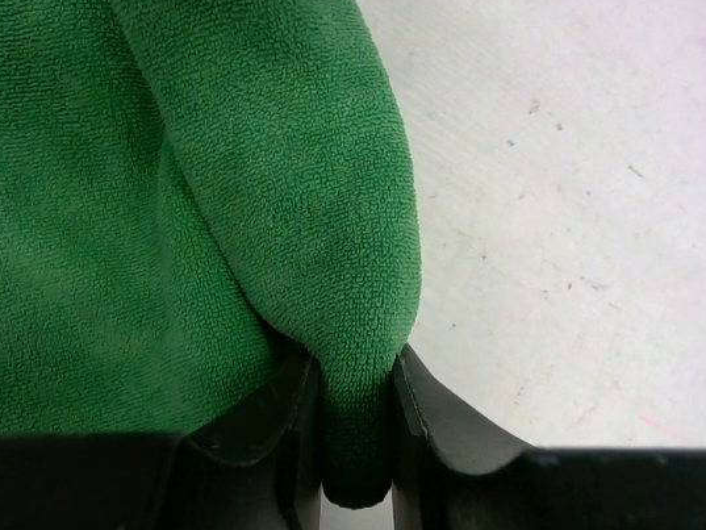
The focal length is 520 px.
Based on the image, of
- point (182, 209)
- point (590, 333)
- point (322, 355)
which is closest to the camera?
point (322, 355)

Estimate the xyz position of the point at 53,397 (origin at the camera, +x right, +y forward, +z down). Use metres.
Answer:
(-0.084, 0.143, 0.037)

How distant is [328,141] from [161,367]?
79 millimetres

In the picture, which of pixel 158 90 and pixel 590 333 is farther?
pixel 590 333

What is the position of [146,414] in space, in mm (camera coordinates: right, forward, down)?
(-59, 146, 43)

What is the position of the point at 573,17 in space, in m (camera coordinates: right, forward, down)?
(0.096, 0.226, -0.108)

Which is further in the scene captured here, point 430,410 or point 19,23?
point 19,23

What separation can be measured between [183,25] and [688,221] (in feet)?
0.790

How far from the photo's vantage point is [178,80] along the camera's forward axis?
0.138 metres

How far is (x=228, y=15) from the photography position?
13.5 centimetres

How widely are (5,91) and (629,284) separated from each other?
247 mm

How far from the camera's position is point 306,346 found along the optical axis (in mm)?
130

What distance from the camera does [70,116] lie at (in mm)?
150

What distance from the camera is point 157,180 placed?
0.516 ft

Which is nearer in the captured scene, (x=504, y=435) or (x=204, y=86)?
(x=504, y=435)

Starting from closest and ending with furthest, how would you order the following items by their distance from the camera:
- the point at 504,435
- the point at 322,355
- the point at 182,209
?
1. the point at 504,435
2. the point at 322,355
3. the point at 182,209

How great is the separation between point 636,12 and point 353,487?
247mm

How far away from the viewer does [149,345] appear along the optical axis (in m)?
0.149

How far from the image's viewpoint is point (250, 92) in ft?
0.448

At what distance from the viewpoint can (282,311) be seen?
0.441 ft

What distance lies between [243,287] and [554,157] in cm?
14.8

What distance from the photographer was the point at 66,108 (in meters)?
0.149

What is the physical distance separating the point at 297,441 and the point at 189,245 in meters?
0.085
